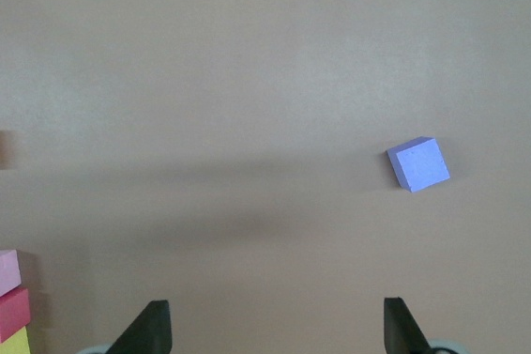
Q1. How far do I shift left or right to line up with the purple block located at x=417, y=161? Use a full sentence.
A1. To line the gripper up with the purple block located at x=417, y=161, it needs to move 175 mm right.

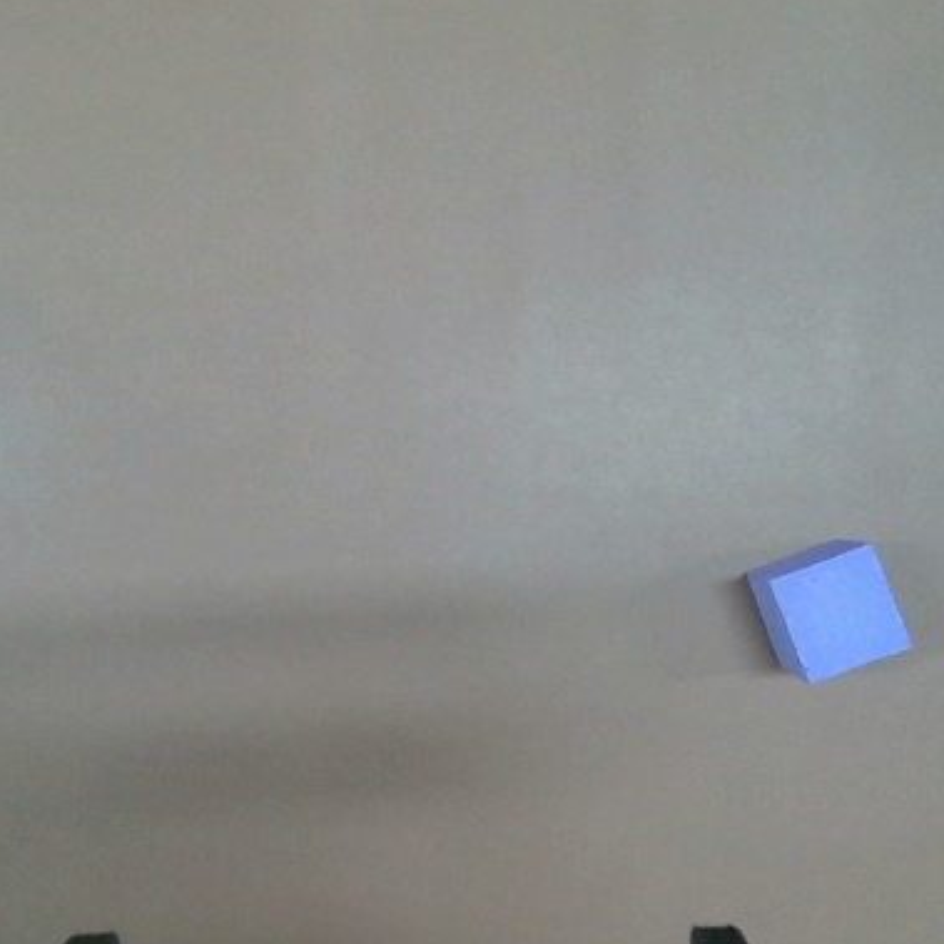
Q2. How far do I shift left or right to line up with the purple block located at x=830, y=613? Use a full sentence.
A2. To line the gripper up with the purple block located at x=830, y=613, it needs to move 205 mm right.

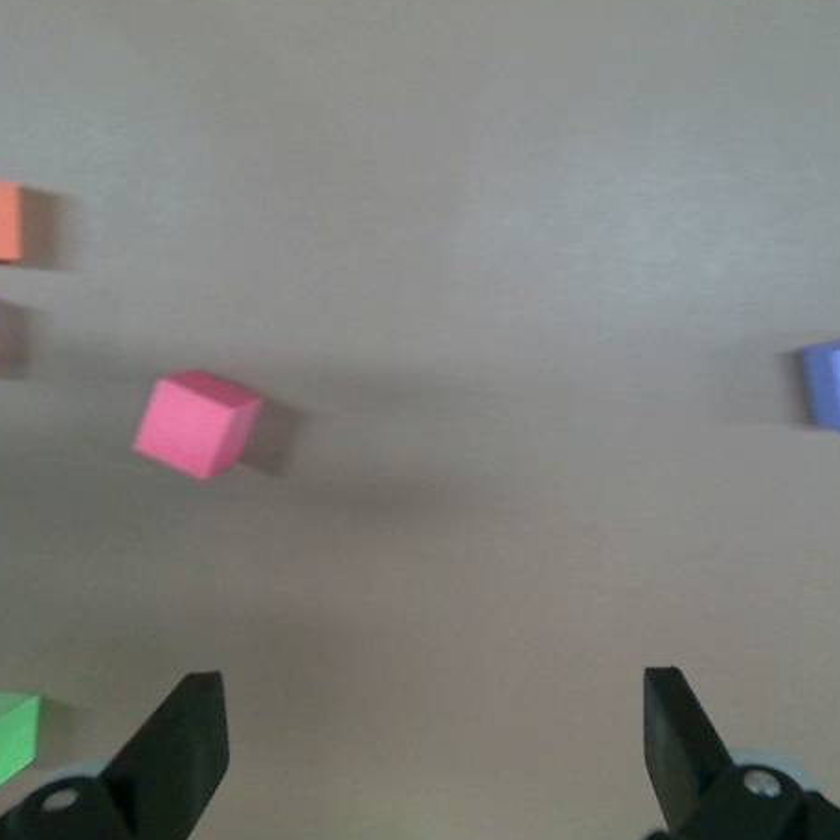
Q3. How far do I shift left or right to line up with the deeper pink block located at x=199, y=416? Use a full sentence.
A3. To line the gripper up with the deeper pink block located at x=199, y=416, it needs to move 195 mm left.

